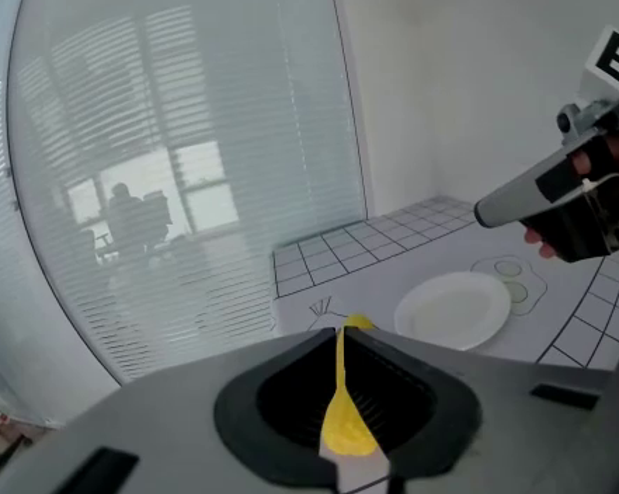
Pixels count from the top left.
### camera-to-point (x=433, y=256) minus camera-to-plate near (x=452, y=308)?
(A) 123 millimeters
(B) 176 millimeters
A

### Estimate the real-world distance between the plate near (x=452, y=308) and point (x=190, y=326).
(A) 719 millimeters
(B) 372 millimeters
A

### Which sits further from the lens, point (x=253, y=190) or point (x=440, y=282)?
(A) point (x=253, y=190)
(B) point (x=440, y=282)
A

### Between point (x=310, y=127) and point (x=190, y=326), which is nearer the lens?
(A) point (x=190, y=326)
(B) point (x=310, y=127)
B

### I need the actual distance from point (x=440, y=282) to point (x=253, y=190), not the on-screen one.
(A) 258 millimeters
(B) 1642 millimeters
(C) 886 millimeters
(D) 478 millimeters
D

